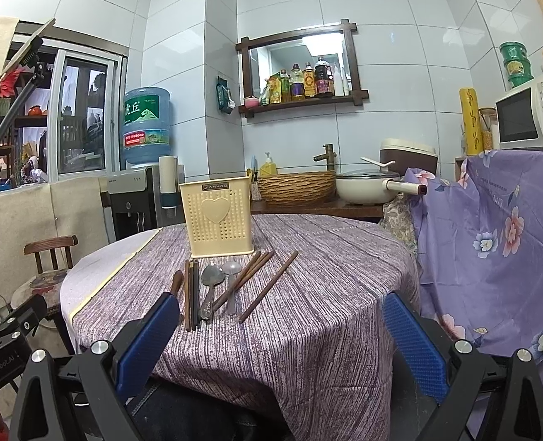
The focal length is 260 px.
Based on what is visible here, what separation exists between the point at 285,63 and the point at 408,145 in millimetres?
866

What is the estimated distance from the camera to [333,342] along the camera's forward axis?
0.240 meters

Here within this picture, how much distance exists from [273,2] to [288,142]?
1.030m

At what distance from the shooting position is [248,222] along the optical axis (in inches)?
19.48

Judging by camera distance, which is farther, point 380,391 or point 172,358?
point 380,391

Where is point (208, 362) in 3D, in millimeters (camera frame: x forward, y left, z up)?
(207, 60, -132)

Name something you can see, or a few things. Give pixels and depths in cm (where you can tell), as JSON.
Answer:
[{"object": "flowered purple cloth", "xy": [529, 267]}, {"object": "pan", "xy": [367, 191], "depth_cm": 90.7}, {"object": "round table", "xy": [322, 304], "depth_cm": 28.6}, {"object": "cream perforated utensil holder", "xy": [218, 219], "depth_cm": 48.6}]

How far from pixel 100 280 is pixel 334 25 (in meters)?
1.616

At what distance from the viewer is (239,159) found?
4.851 feet

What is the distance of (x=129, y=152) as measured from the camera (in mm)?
1057

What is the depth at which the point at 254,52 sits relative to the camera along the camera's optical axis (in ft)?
4.505

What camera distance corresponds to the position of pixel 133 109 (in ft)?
3.265

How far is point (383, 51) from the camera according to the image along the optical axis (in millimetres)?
1120

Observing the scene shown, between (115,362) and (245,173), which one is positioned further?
(245,173)

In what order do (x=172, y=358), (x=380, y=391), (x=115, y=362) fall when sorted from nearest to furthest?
1. (x=115, y=362)
2. (x=172, y=358)
3. (x=380, y=391)

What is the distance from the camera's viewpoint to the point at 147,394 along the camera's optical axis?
21.0 centimetres

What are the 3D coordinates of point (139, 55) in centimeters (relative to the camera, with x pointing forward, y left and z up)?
(119.0, 84.0, 103.0)

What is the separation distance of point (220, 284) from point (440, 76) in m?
1.532
